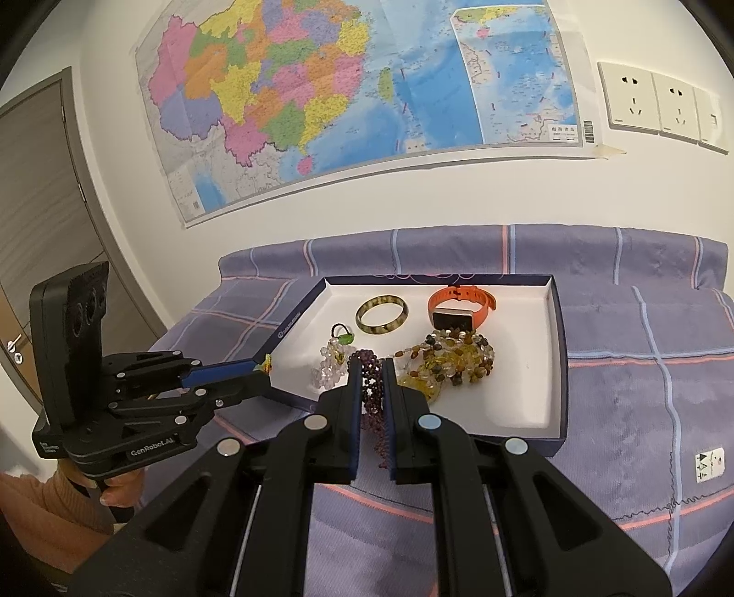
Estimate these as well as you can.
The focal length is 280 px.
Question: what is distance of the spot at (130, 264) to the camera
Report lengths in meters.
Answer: It's 1.06 meters away.

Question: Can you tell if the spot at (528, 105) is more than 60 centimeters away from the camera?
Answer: No.

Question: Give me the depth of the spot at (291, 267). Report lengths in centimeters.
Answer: I'd estimate 54 centimeters.

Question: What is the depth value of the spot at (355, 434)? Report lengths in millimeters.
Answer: 77 millimeters.

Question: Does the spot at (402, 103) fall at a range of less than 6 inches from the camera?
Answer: No.

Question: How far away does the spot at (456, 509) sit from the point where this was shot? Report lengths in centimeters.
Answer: Depth: 5 centimeters.

